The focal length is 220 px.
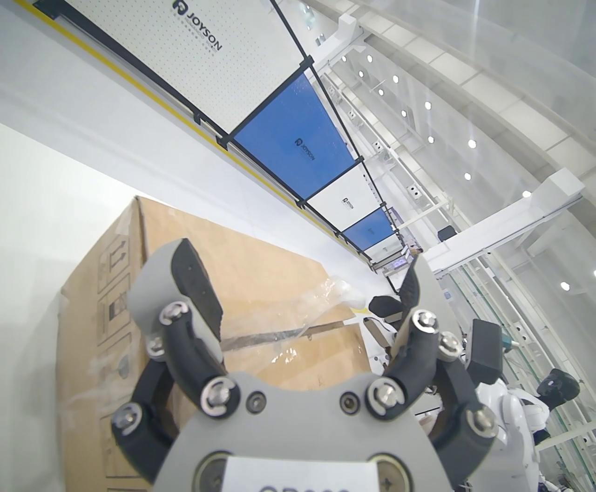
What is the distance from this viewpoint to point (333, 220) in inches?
155.12

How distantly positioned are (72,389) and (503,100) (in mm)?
6457

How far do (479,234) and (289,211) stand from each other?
428.4 cm

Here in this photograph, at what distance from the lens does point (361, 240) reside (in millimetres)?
4758

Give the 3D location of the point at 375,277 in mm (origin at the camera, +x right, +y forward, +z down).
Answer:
(1703, 5371, 763)

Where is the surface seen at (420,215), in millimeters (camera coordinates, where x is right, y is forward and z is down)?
(3124, 5958, -817)

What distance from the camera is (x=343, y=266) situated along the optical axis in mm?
3712

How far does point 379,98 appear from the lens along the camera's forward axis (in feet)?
21.80

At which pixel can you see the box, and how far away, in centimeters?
(260, 275), 23.3 centimeters

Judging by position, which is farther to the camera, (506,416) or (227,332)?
(506,416)

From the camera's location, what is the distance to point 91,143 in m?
1.06

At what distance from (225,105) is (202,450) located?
8.227ft

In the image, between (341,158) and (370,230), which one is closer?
(341,158)

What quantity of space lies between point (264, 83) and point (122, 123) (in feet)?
4.08

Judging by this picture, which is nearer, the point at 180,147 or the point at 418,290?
the point at 418,290

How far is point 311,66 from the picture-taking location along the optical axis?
1968 millimetres

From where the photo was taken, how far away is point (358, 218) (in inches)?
162.37

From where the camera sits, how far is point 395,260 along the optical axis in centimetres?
587.0
